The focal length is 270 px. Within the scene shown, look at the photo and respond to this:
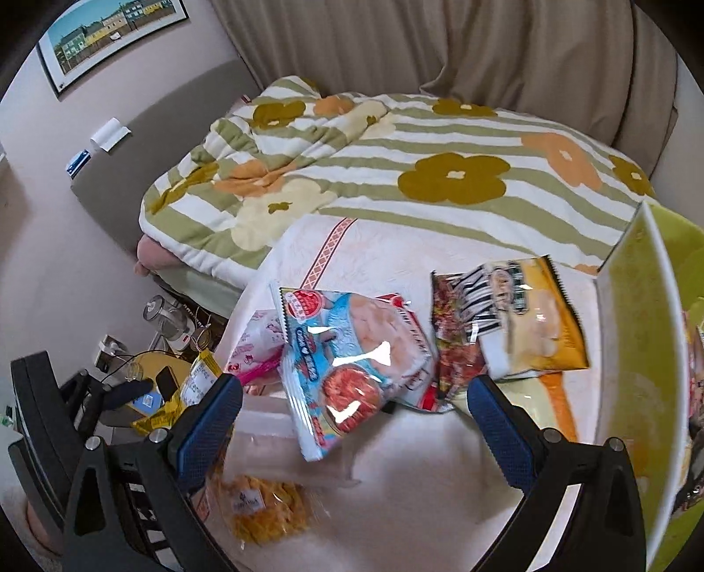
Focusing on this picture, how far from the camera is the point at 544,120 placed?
0.65m

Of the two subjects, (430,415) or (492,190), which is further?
(492,190)

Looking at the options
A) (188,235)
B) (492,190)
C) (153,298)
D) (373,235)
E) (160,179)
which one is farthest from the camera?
(153,298)

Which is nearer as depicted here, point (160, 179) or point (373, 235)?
point (373, 235)

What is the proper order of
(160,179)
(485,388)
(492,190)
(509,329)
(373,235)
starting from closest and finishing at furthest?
1. (485,388)
2. (509,329)
3. (373,235)
4. (492,190)
5. (160,179)

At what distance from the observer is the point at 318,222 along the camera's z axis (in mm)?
312

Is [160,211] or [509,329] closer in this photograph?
[509,329]

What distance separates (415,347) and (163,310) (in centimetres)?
110.8

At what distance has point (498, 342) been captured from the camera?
0.16m

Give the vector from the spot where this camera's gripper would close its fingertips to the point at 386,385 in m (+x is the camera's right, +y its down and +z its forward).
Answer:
(0.018, 0.012, 0.017)

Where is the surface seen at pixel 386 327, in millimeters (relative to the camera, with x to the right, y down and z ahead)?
(20, 16, 160)

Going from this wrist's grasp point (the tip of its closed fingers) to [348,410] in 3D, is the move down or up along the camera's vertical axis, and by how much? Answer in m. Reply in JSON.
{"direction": "down", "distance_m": 0.025}

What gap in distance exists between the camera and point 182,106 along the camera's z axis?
2.506 ft

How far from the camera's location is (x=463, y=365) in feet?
0.54

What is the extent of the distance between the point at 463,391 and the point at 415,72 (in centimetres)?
129.9

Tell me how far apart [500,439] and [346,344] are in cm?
9.9

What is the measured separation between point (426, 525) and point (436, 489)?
0.107 ft

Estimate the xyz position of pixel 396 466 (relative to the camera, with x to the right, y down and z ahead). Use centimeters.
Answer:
(3.4, 12.8, 17.7)

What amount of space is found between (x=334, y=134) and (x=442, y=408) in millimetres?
814

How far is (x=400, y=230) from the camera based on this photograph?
28.1cm

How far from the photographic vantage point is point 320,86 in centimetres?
104.2

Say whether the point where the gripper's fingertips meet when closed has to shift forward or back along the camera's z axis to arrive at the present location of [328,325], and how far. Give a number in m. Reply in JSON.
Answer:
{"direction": "forward", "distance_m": 0.028}

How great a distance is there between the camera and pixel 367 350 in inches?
6.01

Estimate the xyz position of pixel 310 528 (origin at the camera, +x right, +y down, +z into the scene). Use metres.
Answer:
(-0.033, 0.183, 0.156)

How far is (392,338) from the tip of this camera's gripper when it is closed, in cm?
3.9

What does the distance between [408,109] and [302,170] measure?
52.8 cm

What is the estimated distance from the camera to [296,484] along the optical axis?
0.17m
